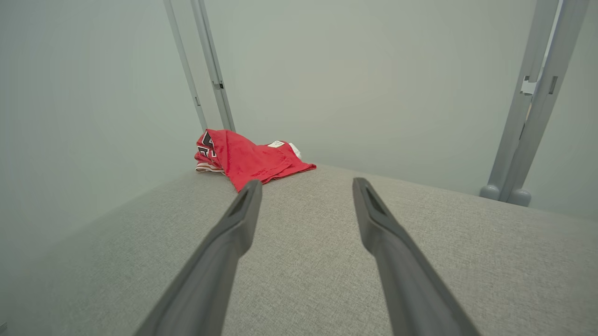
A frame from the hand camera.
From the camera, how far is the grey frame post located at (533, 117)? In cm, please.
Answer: 47.3 cm
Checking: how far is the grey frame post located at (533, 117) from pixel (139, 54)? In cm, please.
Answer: 107.8 cm
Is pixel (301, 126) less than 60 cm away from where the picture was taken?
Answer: no
